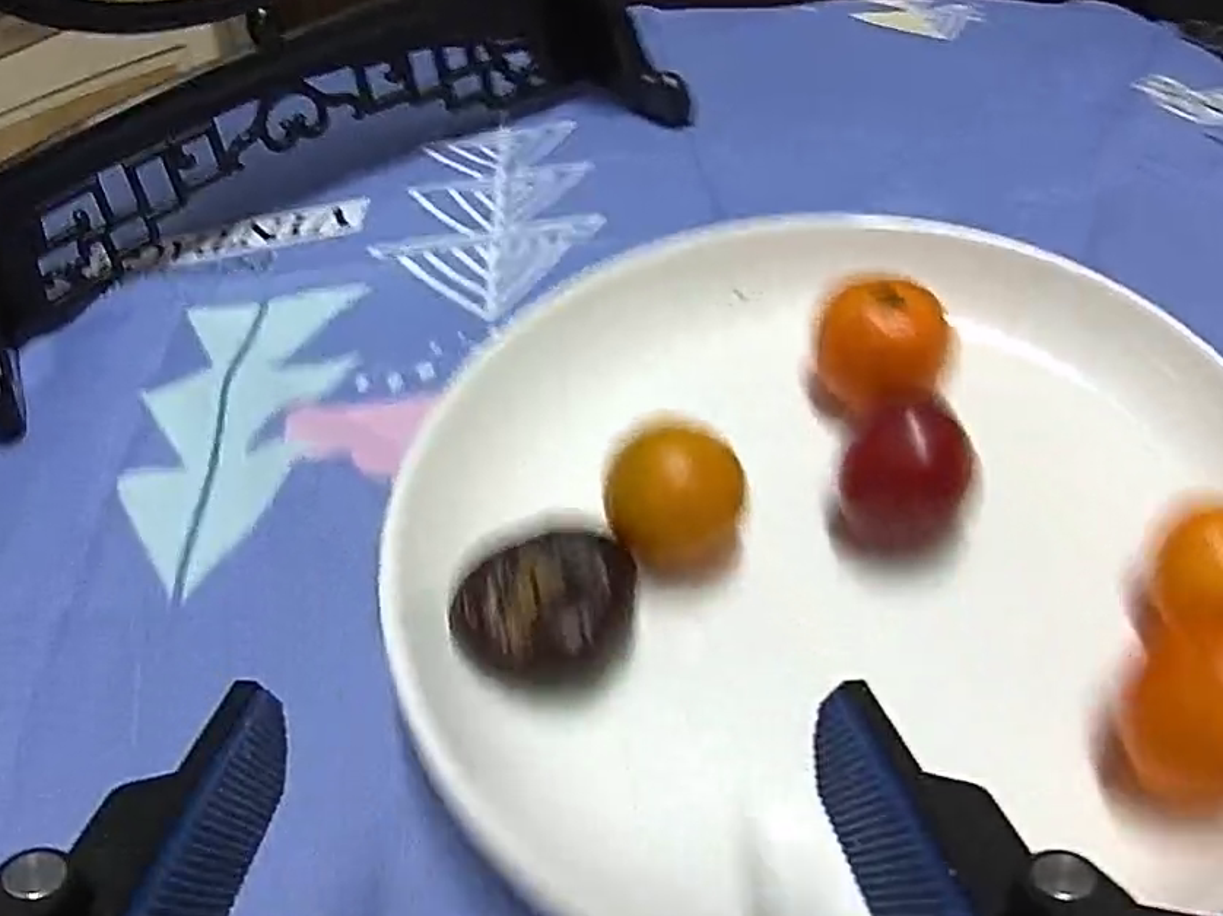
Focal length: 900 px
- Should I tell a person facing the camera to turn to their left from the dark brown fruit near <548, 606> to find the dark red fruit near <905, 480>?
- Yes
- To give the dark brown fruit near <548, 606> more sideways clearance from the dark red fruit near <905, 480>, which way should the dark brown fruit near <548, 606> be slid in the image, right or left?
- Left
